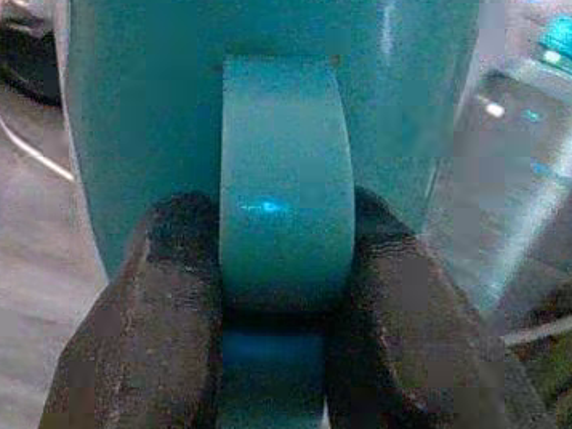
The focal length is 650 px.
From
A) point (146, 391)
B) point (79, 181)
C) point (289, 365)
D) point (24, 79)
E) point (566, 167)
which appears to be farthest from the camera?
point (24, 79)

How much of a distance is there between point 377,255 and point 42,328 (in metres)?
0.26

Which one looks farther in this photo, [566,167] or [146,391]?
[566,167]

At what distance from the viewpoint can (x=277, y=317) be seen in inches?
3.04

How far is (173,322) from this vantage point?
0.06 meters

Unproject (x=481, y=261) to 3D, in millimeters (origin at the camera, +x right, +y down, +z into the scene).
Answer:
(102, 24, 364)

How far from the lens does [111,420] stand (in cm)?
5.6

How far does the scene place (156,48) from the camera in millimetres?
92

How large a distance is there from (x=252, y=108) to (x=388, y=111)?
3.3 centimetres

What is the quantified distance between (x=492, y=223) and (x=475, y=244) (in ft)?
0.05

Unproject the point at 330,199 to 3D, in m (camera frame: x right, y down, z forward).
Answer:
(0.005, -0.002, 0.073)

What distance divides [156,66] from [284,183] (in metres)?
0.03

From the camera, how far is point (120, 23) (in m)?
0.09

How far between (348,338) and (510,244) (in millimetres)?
308

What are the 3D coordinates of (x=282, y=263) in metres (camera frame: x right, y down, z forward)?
(-0.001, 0.005, 0.072)

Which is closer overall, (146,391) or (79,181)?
(146,391)

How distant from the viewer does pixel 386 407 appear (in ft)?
0.21

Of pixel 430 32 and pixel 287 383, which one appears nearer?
pixel 287 383

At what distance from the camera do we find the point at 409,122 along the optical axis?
0.368ft

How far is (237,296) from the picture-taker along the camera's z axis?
0.07m

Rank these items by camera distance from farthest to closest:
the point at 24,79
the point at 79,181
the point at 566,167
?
the point at 24,79 > the point at 566,167 > the point at 79,181

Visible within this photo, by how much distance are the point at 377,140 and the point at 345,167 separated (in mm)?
35

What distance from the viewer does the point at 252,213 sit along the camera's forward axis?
0.07 metres
